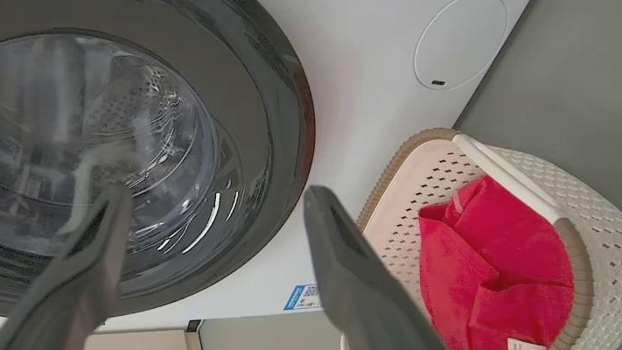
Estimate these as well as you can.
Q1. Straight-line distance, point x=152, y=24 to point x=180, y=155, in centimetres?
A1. 17.8 centimeters

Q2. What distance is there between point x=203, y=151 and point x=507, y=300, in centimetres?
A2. 30.5 centimeters

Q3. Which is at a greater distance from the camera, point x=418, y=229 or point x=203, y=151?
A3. Point x=418, y=229

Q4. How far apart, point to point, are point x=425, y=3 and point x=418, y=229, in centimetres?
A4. 24.7 centimeters

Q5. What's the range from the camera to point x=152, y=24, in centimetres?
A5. 30.0 centimeters

